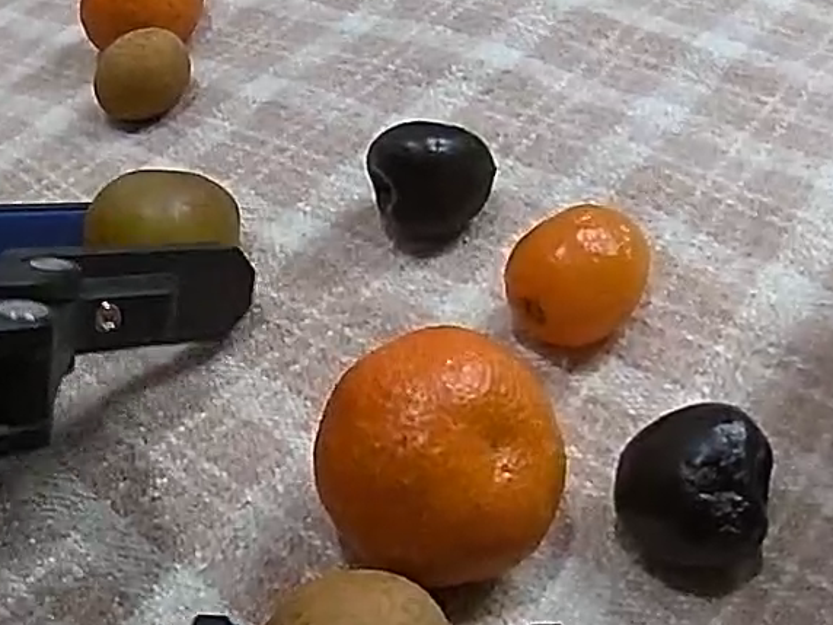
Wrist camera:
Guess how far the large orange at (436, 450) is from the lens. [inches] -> It's about 4.7 in away.
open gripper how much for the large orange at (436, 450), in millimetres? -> About 35 mm across.
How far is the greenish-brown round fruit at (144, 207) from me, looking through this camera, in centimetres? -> It's 17.2 cm away.
